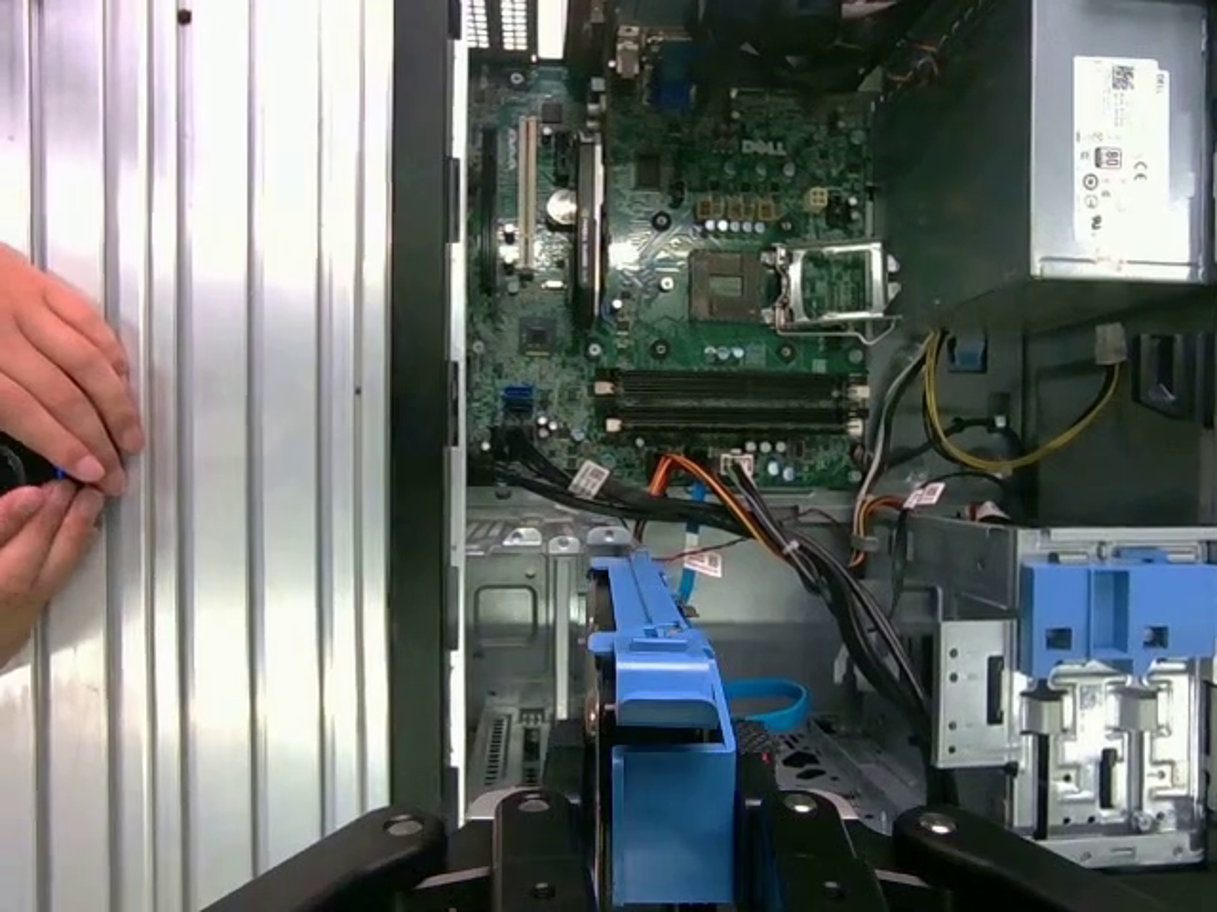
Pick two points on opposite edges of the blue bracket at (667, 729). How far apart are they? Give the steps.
Actual span ≈ 1.9 cm
Opposite edges: (619, 734), (730, 724)
Span in the image = sqrt((730 - 619)^2 + (734 - 724)^2) = 111 px
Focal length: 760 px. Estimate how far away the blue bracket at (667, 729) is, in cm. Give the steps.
Depth = focal length * actual span / span in the image = 760 * 1.9 / 111 = 13.0 cm
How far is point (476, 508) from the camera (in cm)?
43.8
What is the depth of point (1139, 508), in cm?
37.1
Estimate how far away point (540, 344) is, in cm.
43.2
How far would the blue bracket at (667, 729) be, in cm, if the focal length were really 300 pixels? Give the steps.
Depth = focal length * actual span / span in the image = 300 * 1.9 / 111 = 5.1 cm
